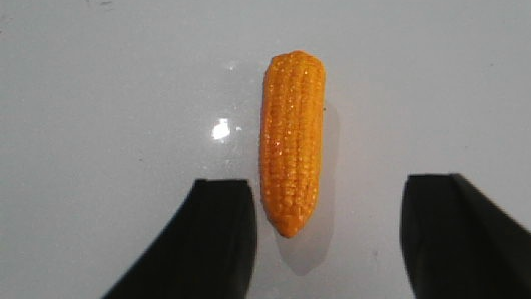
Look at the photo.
Input: How big is the corn along its longest side? No need to be exact.
Output: 13 centimetres
Input: What does the corn measure across? No need to be exact.
Output: 4 centimetres
